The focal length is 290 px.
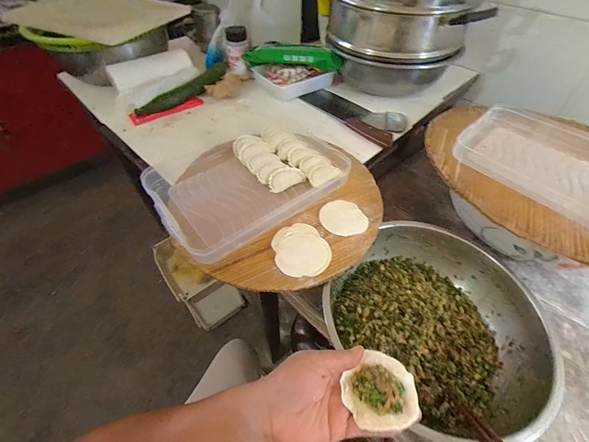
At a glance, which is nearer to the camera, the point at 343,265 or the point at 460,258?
the point at 343,265

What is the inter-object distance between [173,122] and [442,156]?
1.867ft

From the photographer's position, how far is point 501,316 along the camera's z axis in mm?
460

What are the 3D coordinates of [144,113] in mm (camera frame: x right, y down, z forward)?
(-342, -245, 658)

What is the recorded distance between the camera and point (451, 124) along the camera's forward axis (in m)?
0.617

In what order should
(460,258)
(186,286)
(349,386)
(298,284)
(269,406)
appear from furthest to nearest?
(186,286)
(460,258)
(298,284)
(349,386)
(269,406)

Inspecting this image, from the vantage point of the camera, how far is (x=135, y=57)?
2.441 ft

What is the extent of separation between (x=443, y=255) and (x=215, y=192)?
1.381 feet

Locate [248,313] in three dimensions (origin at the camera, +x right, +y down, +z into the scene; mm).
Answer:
(-195, 393, 1222)

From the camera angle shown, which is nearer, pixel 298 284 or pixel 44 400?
pixel 298 284

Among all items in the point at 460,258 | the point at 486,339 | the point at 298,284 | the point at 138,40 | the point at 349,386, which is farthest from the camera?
the point at 138,40

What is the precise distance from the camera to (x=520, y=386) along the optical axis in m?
0.392

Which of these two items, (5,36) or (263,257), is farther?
(5,36)

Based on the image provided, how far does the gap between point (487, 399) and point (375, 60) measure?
71.5 centimetres

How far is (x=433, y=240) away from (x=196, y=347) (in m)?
1.047

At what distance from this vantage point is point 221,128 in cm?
65.1

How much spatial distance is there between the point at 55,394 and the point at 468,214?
151.3cm

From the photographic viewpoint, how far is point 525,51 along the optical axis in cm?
75.2

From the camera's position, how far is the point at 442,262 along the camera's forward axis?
0.523 m

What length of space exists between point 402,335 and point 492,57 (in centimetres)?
82.2

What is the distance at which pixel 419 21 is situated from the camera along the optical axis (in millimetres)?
631

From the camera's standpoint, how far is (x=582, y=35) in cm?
67.1

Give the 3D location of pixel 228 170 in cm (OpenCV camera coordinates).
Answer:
(-12.1, -9.2, 52.7)
